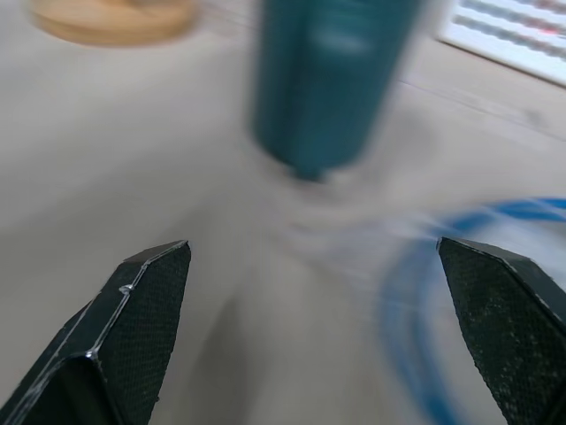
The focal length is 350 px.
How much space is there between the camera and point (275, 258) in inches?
5.39

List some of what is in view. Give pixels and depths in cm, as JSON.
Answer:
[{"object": "mug", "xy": [332, 80], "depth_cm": 14.9}]

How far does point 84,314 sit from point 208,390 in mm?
51

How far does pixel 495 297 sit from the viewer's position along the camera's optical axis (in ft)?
0.24

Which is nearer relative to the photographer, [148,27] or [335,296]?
[335,296]

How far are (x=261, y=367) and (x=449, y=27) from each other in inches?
14.83

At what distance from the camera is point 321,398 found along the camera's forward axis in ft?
0.33

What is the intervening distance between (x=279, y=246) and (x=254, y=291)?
0.02 metres

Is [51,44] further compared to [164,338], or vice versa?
[51,44]

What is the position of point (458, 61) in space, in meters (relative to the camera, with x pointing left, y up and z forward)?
(-0.157, 0.131, 0.301)

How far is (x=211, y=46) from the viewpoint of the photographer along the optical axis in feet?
0.89

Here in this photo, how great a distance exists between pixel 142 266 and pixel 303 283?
71mm

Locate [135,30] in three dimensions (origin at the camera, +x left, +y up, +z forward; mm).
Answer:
(105, 134, 254)

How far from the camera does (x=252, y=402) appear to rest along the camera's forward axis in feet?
0.32

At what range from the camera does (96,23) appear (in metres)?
0.25

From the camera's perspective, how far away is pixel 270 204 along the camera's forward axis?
158mm

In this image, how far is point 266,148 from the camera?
0.19m
